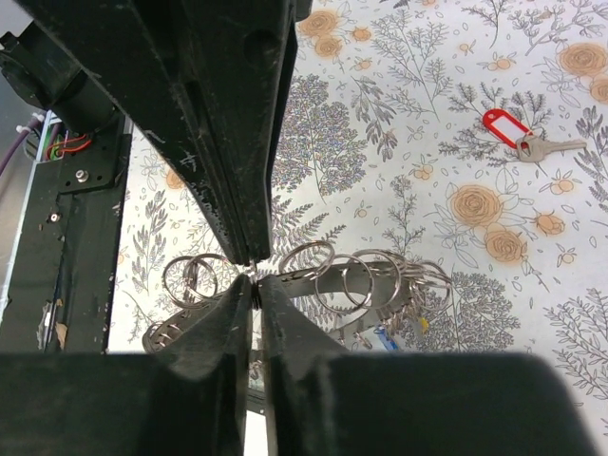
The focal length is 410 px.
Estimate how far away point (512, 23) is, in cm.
41.0
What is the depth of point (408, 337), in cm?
31.7
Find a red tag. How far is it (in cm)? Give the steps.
Pixel: (502, 123)
Opposite edges: (487, 112), (519, 138)
Apparent span = √((519 − 487)² + (138 − 112)²) = 41 px
Physical span ≈ 3.6 cm
Distance = focal length × physical span / apparent span = 410 × 3.6 / 41 = 36.0 cm
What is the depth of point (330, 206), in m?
0.377
